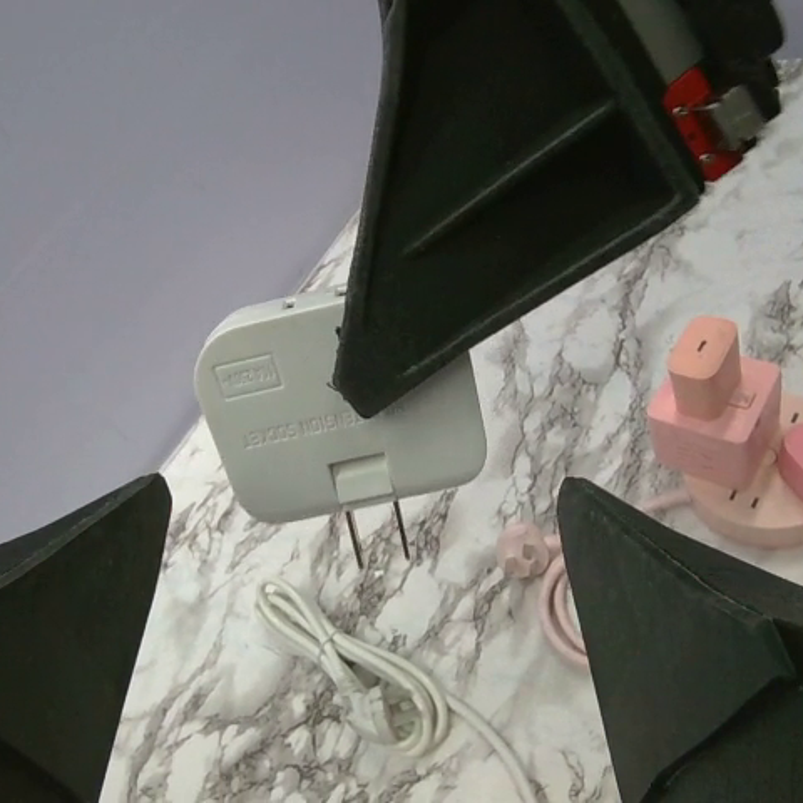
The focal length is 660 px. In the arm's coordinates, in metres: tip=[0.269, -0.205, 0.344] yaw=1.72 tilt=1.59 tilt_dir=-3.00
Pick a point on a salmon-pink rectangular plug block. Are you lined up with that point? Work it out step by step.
Salmon-pink rectangular plug block: at (715, 410)
Spot straight below the gripper: (619, 779)
Offset right in the picture ≈ 0.108 m
Offset up in the picture ≈ 0.160 m
Picture right, in the arm's axes = (cos(yaw), sin(yaw)) = (cos(1.72), sin(1.72)) = (-0.149, 0.989)
Picture up, in the arm's axes = (-sin(yaw), cos(yaw)) = (-0.989, -0.149)
Move = offset right · picture right + offset up · picture up = 0.108 · (-0.149, 0.989) + 0.160 · (-0.989, -0.149) = (-0.174, 0.083) m
New position = tip + move = (0.269, -0.205) + (-0.174, 0.083) = (0.095, -0.122) m
Length of the move = √((-0.174)² + 0.083²) = 0.193 m
Lined up (within 0.02 m)? 0.193 ≥ 0.02, so no
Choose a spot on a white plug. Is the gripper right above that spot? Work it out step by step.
White plug: at (303, 459)
Spot straight below the gripper: (619, 779)
Offset right in the picture ≈ -0.014 m
Offset up in the picture ≈ 0.012 m
Picture right, in the arm's axes = (cos(yaw), sin(yaw)) = (cos(1.72), sin(1.72)) = (-0.149, 0.989)
Picture up, in the arm's axes = (-sin(yaw), cos(yaw)) = (-0.989, -0.149)
Move = offset right · picture right + offset up · picture up = -0.014 · (-0.149, 0.989) + 0.012 · (-0.989, -0.149) = (-0.010, -0.016) m
New position = tip + move = (0.269, -0.205) + (-0.010, -0.016) = (0.259, -0.221) m
Length of the move = √((-0.010)² + (-0.016)²) = 0.019 m
Lined up (within 0.02 m)? 0.019 < 0.02, so yes
